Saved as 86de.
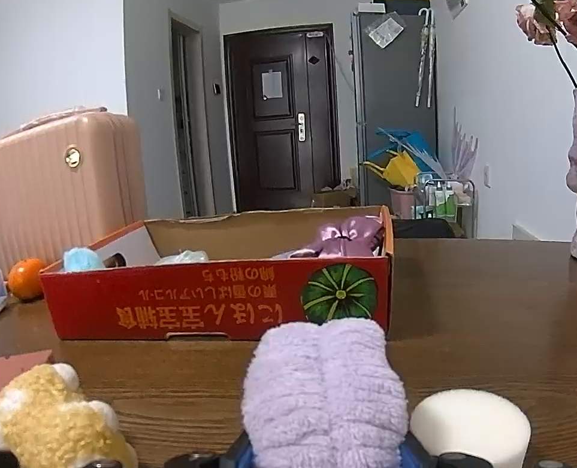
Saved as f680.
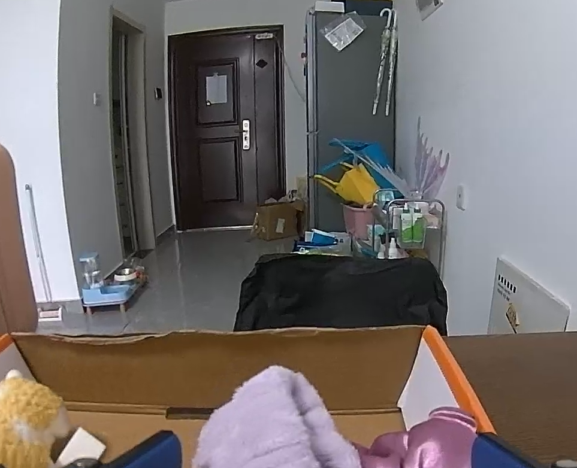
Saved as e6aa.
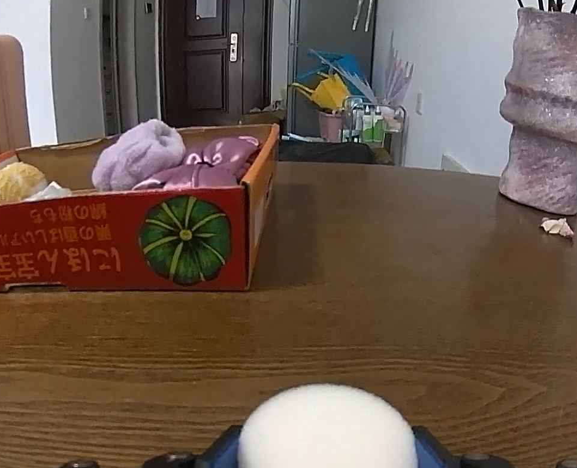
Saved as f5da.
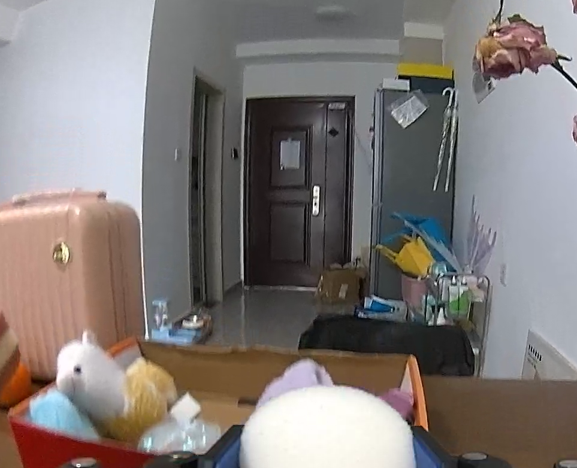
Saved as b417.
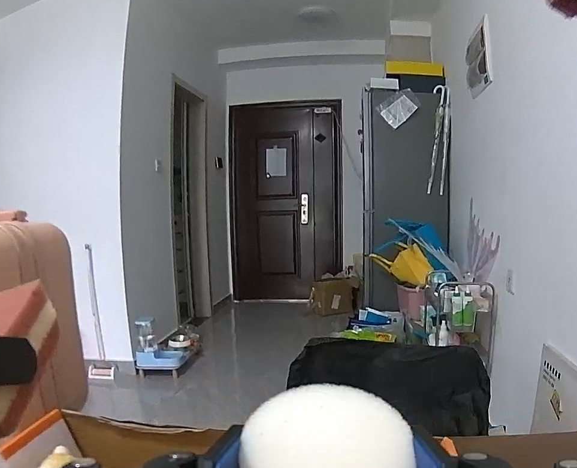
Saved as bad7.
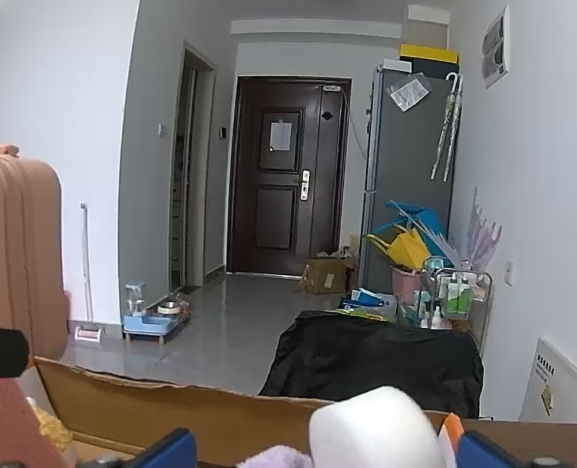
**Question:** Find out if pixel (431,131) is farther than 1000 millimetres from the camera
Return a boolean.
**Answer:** True

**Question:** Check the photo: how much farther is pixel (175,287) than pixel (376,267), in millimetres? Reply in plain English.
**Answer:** The gap is 858 millimetres.

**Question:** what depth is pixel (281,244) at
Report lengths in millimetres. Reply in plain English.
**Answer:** Its depth is about 4718 millimetres.

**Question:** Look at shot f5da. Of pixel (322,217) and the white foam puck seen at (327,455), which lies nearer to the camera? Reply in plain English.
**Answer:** The white foam puck seen at (327,455) is nearer the lens.

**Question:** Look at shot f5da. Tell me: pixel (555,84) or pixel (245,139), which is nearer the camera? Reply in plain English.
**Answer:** Closer: pixel (555,84)

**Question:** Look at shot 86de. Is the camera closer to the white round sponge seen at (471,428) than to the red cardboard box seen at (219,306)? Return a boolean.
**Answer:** True

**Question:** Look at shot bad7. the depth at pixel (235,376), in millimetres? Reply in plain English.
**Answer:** I'd estimate 2303 millimetres.

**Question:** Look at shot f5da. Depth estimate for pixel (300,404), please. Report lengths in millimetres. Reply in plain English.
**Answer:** It's about 117 millimetres away.

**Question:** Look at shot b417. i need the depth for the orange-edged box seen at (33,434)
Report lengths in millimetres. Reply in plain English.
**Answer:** Roughly 295 millimetres.

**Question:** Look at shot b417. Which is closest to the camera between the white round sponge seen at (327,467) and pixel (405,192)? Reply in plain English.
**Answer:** Should be the white round sponge seen at (327,467).

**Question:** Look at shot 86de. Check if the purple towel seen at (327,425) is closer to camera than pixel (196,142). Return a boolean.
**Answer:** True

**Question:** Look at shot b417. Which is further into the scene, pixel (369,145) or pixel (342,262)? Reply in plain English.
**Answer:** The more distant is pixel (342,262).

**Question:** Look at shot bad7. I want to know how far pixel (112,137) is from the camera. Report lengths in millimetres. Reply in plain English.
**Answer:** Approximately 2531 millimetres.

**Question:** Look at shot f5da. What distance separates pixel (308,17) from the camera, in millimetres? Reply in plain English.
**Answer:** 3820 millimetres, roughly.

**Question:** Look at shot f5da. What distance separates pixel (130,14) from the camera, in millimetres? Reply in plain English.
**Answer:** Estimated at 2704 millimetres.

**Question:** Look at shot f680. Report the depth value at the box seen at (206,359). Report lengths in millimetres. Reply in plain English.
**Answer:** 301 millimetres, roughly.

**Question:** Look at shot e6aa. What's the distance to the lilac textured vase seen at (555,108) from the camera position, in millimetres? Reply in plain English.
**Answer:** The camera is 416 millimetres from the lilac textured vase seen at (555,108).

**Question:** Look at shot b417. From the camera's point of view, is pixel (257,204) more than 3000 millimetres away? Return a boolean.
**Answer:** True

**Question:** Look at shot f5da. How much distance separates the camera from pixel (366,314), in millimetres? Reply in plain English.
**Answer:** 2767 millimetres from the camera.

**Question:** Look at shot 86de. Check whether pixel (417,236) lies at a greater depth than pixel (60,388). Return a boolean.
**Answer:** True

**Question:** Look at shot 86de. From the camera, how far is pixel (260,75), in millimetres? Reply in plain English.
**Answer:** Maybe 4748 millimetres.

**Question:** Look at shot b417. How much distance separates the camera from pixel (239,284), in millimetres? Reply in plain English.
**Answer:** Pixel (239,284) sits about 4797 millimetres away.

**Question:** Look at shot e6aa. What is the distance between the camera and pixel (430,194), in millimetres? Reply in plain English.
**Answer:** 488 millimetres or so.

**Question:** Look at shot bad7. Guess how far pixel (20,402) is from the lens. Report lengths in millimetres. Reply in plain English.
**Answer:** It's about 191 millimetres away.

